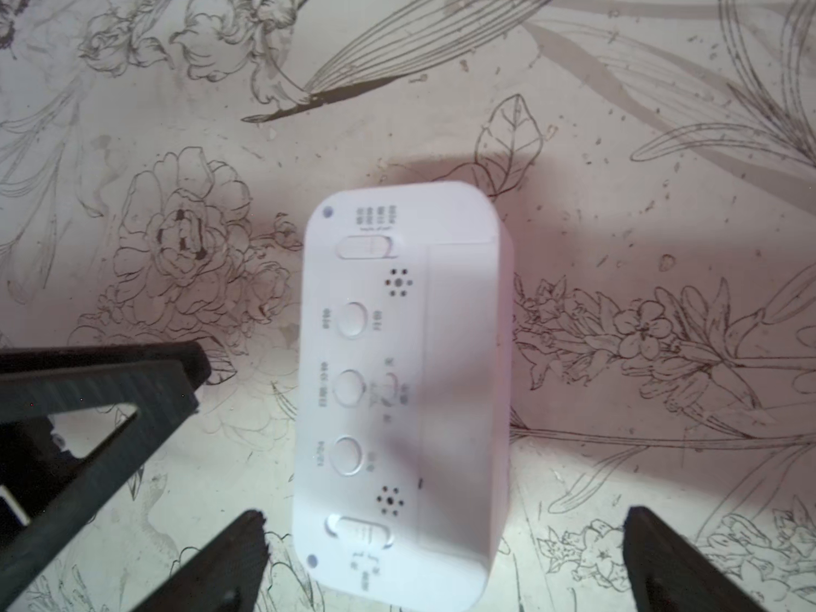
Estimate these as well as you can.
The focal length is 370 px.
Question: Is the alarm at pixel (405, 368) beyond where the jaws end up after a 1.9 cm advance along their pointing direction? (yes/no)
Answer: yes

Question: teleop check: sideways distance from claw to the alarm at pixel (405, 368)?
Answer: left 1.4 cm

